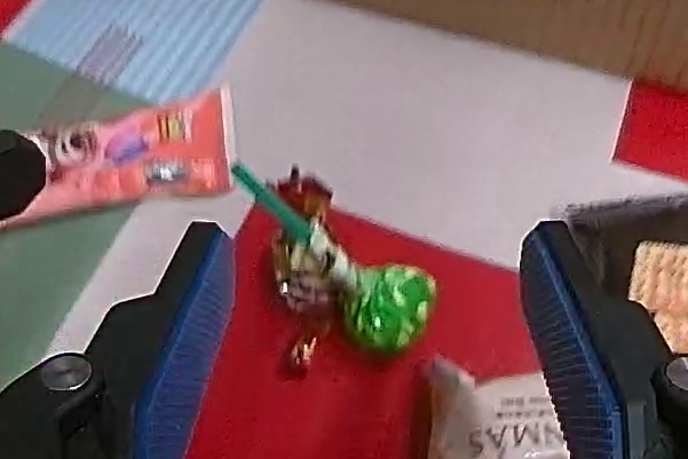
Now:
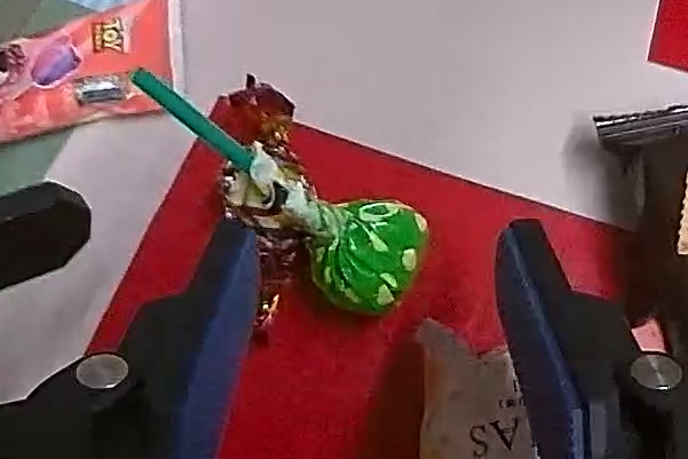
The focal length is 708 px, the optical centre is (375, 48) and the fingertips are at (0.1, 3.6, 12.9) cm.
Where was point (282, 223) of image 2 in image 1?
[325, 283]
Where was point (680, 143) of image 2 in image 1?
[634, 226]
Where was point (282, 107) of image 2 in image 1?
[322, 193]
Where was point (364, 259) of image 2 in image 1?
[388, 310]
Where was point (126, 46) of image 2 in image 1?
[188, 137]
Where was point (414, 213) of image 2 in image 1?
[427, 276]
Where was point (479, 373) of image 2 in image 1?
[476, 395]
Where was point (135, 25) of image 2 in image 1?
[195, 120]
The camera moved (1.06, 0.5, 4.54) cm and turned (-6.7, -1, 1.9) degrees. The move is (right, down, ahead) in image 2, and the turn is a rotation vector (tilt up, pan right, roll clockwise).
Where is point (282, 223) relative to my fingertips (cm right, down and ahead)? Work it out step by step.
Same point in image 1: (325, 283)
Lens distortion: small
Corrected for the turn = (325, 283) rotated by (6.7, 1, -1.9) degrees = (345, 195)
Parallax in x = 345 - 282 = 63 px
Pixels from centre = 345 - 375 = -30 px
Depth = (focal length × move right - pixels from centre × move ahead) / parallax = (708 × 1.06 - (-30) × 4.54) / 63 = (750.48 - (-136.2)) / 63 = 886.68 / 63 = 14.1 cm
Right of the camera = (x - centre x) × depth / focal length = (282 - 375) × 14.1 / 708 = -1.9 cm
Down from the camera = (y - centre y) × depth / focal length = (223 - 48) × 14.1 / 708 = 3.5 cm
From the fingertips = (right, down, depth) - fingertips = (-1.9, 3.5, 14.1) - (0.1, 3.6, 12.9) = (-2.0, -0.1, 1.2) cm
Between the fingers? maybe
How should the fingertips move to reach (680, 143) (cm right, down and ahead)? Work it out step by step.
Same point in image 1: (634, 226)
Lens distortion: large, but it mostly cancels out here
Corrected for the turn = (634, 226) rotated by (6.7, 1, -1.9) degrees = (647, 132)
Parallax in x = 647 - 680 = -33 px
Pixels from centre = 647 - 375 = 272 px
Depth = (focal length × move right - pixels from centre × move ahead) / parallax = (708 × 1.06 - 272 × 4.54) / (-33) = (750.48 - 1234.88) / (-33) = -484.4 / (-33) = 14.7 cm
Right of the camera ≈ 6.8 cm
Down from the camera ≈ 2.1 cm
From the fingertips = (right, down, depth) - fingertips = (6.8, 2.1, 14.7) - (0.1, 3.6, 12.9) = (6.7, -1.5, 1.8) cm
Between the fingers? no
